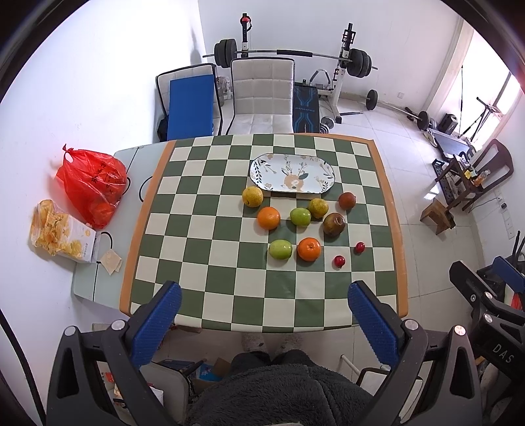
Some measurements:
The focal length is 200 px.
The actual length of the oval deer-pattern plate is close to 28.1 cm.
Between the loaded barbell at (x=422, y=117) and the red plastic bag at (x=94, y=179), the object deeper in the scene is the loaded barbell.
